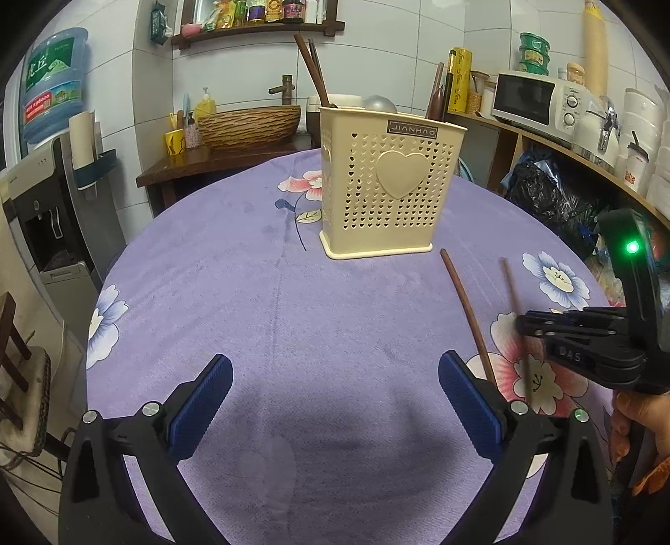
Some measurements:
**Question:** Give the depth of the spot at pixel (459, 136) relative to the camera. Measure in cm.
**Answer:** 20.4 centimetres

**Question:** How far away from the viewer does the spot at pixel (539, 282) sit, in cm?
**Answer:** 26.8 centimetres

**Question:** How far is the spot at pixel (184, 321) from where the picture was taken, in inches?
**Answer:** 7.7 inches

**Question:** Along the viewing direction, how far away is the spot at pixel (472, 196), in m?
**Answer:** 0.467 metres

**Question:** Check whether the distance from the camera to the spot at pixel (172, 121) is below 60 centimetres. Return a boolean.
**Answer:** false

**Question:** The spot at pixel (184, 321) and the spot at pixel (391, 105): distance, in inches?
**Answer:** 11.5 inches

